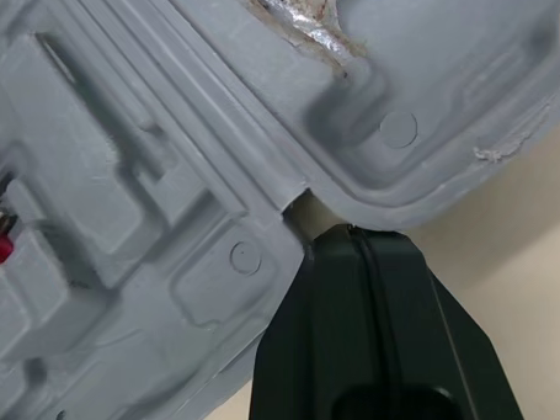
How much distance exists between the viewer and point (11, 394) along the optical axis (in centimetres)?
13.7

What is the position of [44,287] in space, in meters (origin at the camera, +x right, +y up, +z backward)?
(-0.057, -0.019, -0.122)

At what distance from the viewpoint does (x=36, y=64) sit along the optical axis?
0.126m

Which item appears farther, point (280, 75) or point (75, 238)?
point (75, 238)

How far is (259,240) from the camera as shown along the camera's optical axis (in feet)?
0.324

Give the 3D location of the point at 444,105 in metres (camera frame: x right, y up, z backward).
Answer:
(0.034, 0.021, -0.097)

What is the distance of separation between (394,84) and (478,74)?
0.67 inches

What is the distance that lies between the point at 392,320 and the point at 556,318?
0.173ft

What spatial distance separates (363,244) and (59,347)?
3.49 inches

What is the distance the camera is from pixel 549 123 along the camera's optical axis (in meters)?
0.079

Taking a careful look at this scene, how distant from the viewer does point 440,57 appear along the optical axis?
0.099 metres

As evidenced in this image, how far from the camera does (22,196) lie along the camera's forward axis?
13.4 centimetres

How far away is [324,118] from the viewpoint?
102 millimetres

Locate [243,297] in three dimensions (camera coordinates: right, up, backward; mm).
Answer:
(-8, -20, -111)

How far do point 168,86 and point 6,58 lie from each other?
52 mm

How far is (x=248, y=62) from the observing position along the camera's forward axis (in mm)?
106

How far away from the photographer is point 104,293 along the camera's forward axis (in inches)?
4.92

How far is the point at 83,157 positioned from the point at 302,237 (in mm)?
60

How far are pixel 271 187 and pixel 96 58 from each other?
0.059 metres

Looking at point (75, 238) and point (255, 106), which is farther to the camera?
point (75, 238)
